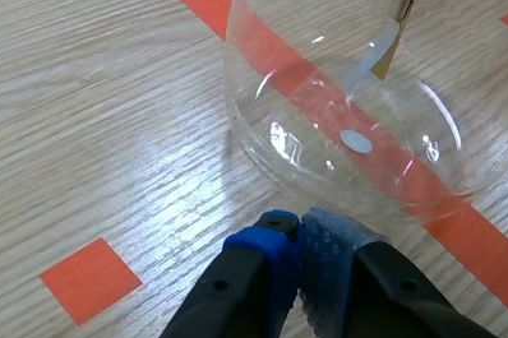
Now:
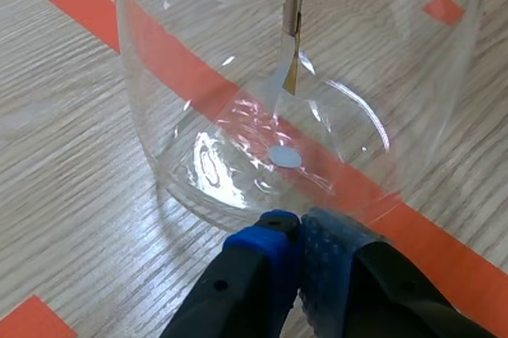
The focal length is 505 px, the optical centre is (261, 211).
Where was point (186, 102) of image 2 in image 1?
[268, 73]
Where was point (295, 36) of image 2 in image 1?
[401, 22]
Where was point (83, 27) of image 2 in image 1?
out of view
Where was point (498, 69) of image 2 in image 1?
out of view
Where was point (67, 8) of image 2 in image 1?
out of view
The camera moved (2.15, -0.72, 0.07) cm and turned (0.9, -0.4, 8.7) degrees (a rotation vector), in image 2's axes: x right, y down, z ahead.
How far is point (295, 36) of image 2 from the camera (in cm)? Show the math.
In image 1: (401, 22)
Lens distortion: small
Without the rotation = (401, 22) rotated by (-0.9, 0.4, -8.7) degrees = (374, 12)
Parallax in x = 374 - 295 = 79 px
Pixels from centre = 374 - 261 = 113 px
Depth = (focal length × move right - pixels from centre × move ahead) / parallax = (505 × 2.15 - 113 × 0.07) / 79 = (1085.75 - 7.91) / 79 = 1077.84 / 79 = 13.6 cm
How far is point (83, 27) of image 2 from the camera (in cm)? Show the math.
In image 1: out of view, so can't triangulate
Depth by eye ≈ 20.9 cm
